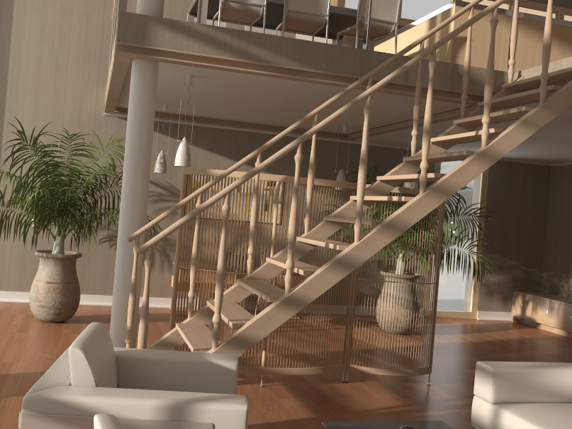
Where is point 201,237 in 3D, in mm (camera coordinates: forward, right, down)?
(4848, -654, 181)

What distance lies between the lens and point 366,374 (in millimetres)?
5550

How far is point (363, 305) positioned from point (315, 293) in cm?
523

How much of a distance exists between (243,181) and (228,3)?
8.49 ft

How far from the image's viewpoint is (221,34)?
4.66 metres

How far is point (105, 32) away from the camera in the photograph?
7.72m

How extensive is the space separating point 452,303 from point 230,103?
471 cm

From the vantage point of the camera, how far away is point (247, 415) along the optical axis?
2549mm

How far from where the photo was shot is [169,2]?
7.94m

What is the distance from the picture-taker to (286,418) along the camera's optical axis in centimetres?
419

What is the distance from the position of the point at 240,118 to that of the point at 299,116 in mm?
877

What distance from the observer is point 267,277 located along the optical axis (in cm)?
468

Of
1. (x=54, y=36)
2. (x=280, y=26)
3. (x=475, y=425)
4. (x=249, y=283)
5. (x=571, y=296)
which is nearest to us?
(x=475, y=425)

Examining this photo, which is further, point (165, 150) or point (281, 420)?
point (165, 150)

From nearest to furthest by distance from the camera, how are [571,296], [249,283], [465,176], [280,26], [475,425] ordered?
1. [475,425]
2. [465,176]
3. [249,283]
4. [280,26]
5. [571,296]

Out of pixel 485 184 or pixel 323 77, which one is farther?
pixel 485 184

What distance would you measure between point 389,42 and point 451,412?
4707 mm

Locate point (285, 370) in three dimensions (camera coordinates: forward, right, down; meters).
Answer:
(4.91, -0.01, 1.21)

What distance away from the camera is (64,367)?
2827 millimetres

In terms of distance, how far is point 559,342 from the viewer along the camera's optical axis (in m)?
8.05

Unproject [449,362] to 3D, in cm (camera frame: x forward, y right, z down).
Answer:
(634, 162, 147)

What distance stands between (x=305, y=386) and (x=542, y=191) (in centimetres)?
626

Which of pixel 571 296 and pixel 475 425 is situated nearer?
pixel 475 425
